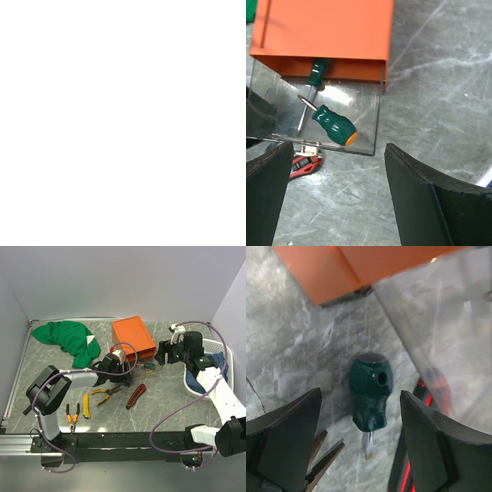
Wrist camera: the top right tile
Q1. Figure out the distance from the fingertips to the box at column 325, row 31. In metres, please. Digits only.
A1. 0.143

